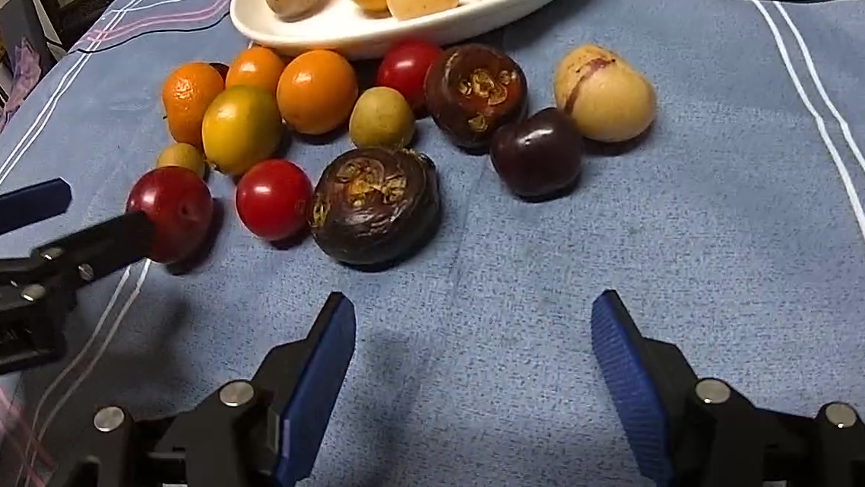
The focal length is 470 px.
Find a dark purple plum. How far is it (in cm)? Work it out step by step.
Position in the image: (535, 151)
Edges: (498, 175), (581, 139)
Size in pixels = sqrt((581 - 498)^2 + (175 - 139)^2) = 90 px
Real size: about 3.0 cm
Distance from the camera = focal length * real size / size in pixels = 470 * 3.0 / 90 = 15.7 cm
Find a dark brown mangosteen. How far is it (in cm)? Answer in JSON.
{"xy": [375, 205], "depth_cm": 14.6}
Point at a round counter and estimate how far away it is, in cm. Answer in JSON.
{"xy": [823, 172], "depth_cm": 14.3}
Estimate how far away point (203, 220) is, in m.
0.17
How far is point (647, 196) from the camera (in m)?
0.15
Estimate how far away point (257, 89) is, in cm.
19.0
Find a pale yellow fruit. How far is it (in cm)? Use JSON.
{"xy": [603, 93], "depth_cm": 15.3}
